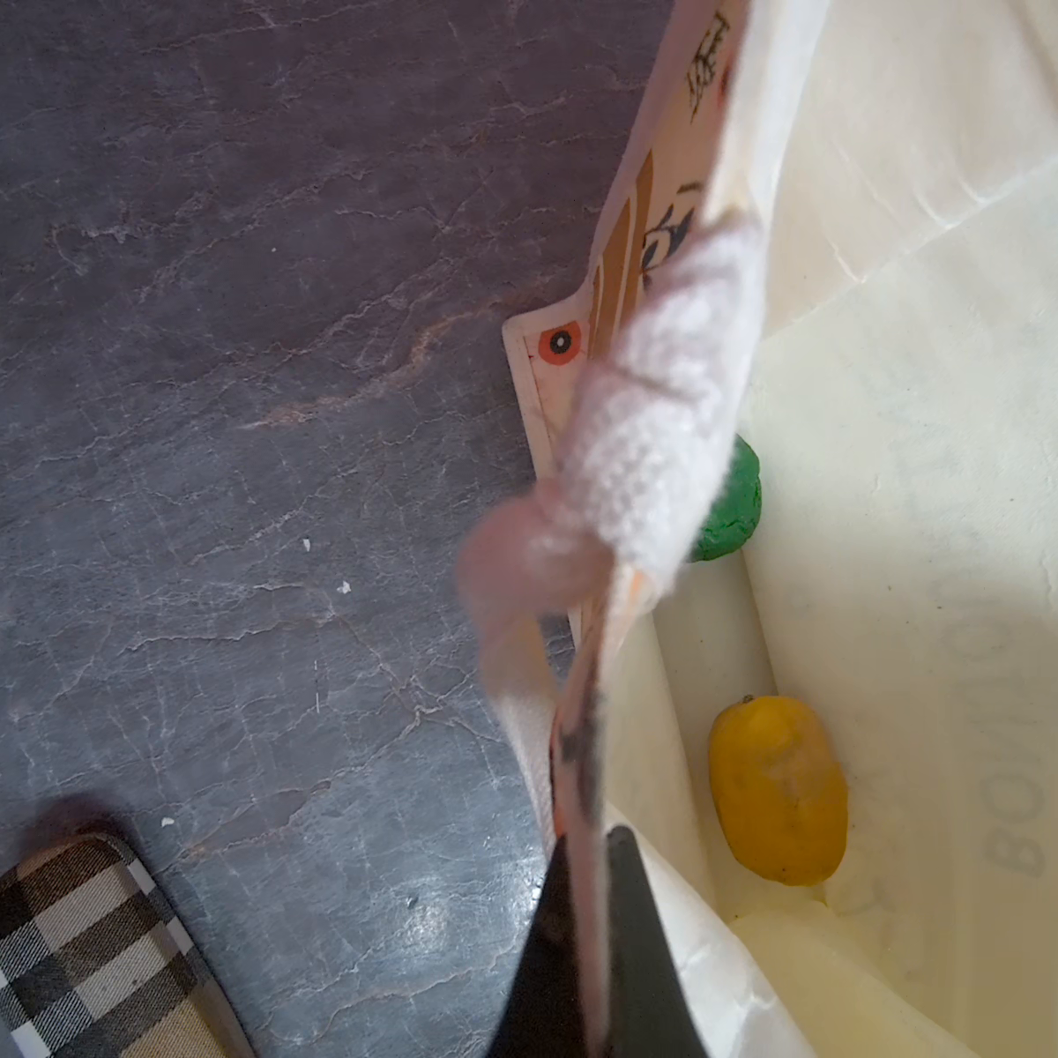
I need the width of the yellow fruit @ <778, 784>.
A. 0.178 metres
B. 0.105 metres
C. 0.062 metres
C
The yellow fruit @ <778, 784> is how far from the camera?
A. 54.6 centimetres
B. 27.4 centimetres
B
